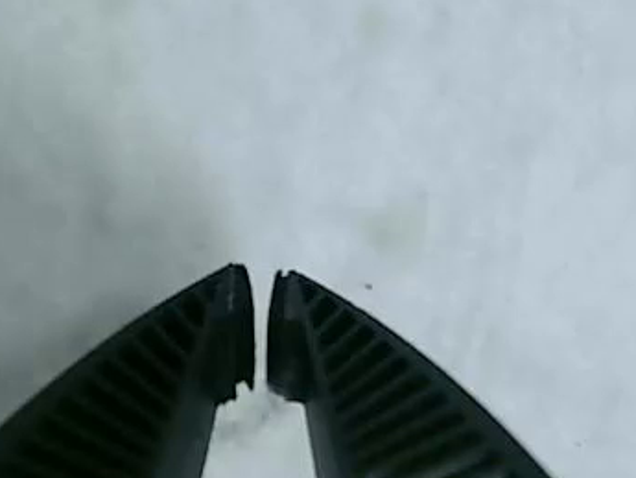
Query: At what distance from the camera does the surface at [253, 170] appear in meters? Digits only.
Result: 0.136
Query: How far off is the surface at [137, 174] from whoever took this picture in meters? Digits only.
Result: 0.130
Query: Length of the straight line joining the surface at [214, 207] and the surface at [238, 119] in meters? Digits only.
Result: 0.015
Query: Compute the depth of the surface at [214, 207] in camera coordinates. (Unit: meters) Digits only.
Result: 0.134
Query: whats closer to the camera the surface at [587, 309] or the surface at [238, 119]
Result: surface at [238, 119]
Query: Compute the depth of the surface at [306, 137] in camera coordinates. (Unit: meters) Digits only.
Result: 0.138
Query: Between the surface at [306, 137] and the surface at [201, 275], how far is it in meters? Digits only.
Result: 0.029
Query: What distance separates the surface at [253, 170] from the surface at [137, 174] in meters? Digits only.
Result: 0.019
